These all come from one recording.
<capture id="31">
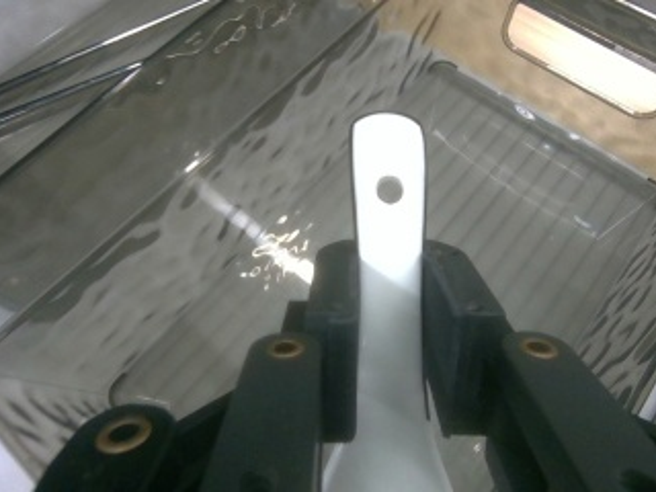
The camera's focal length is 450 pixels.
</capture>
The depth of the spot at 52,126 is 26 cm.
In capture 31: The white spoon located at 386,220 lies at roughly 9 cm from the camera.
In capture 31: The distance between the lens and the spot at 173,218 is 16 cm.
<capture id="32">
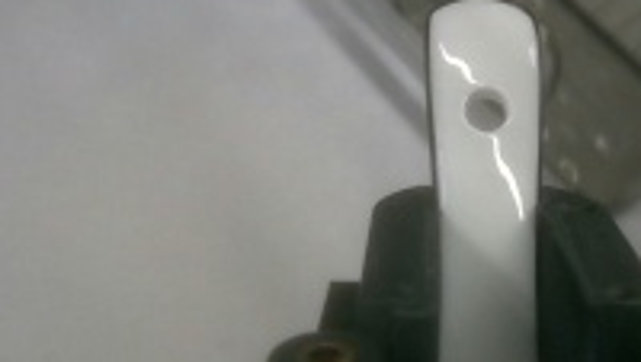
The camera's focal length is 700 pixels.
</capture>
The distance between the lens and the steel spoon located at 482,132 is 9 cm.
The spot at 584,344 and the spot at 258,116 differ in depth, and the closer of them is the spot at 584,344.
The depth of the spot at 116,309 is 22 cm.
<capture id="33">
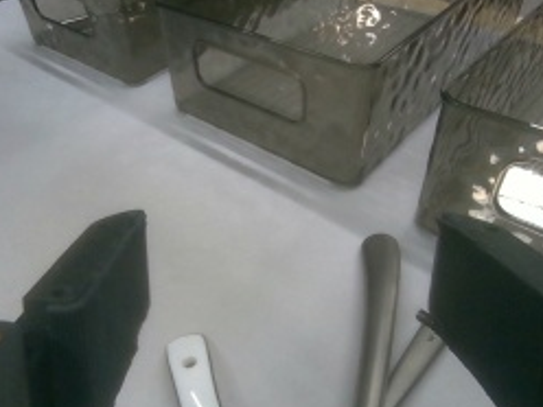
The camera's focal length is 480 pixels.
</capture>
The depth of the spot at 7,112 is 35 cm.
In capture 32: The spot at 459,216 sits 9 cm from the camera.
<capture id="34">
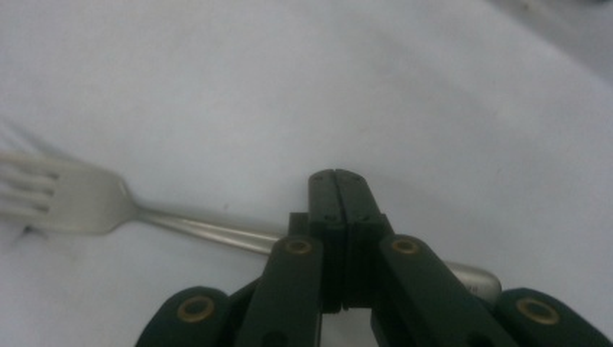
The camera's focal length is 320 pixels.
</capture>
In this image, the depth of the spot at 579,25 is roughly 12 cm.
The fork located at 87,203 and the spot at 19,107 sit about 5 cm from each other.
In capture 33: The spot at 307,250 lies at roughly 24 cm from the camera.
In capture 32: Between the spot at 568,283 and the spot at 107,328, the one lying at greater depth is the spot at 107,328.
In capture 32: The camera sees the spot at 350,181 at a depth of 23 cm.
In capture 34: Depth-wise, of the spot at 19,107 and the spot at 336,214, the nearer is the spot at 336,214.
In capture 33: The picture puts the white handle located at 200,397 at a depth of 19 cm.
